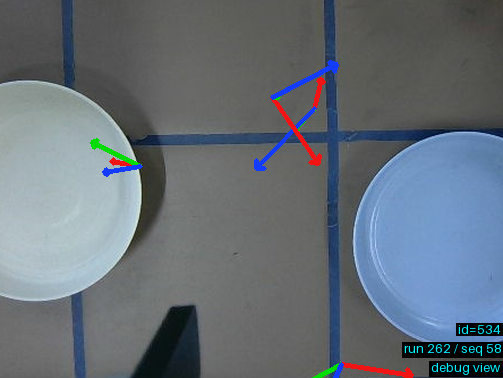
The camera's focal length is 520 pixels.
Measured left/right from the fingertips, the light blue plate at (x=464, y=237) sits 5.0 in right.
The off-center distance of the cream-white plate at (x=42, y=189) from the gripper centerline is 10.7 in left.
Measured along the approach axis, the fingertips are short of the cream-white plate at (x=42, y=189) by 13.1 in.
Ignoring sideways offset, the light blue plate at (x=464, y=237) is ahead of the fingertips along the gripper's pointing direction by 13.1 in.
